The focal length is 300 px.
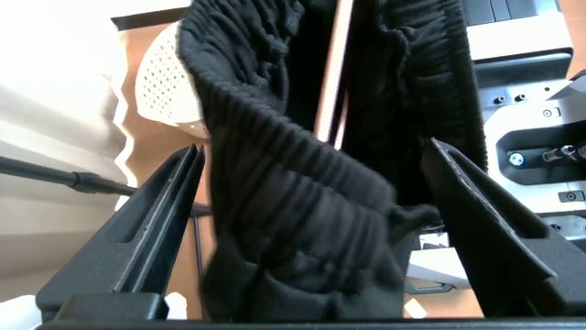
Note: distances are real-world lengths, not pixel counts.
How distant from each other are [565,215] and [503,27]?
25.0 cm

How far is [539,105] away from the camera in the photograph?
366mm

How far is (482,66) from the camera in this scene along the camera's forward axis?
392 mm

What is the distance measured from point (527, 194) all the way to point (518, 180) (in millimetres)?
20

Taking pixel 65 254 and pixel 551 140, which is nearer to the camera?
pixel 551 140

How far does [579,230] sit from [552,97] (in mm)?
166

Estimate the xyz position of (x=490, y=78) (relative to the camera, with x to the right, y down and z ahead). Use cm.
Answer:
(27.2, -12.0, 39.5)

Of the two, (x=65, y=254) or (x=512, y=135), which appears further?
(x=65, y=254)

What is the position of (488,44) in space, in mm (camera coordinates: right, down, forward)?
(264, -162, 385)

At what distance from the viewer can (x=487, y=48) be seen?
38.5 cm

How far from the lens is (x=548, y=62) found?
14.70 inches

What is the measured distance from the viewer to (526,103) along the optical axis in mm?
378

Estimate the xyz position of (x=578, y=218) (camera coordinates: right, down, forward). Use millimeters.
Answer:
(342, 61, 344)

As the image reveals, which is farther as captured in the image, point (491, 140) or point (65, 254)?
point (65, 254)

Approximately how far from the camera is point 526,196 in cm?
35.8

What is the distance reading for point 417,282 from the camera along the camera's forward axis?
0.984 meters

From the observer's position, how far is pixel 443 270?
0.928 meters

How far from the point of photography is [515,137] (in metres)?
0.373

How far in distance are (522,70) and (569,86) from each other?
0.056m

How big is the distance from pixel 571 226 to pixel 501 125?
5.61 inches

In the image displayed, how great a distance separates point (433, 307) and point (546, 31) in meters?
0.969
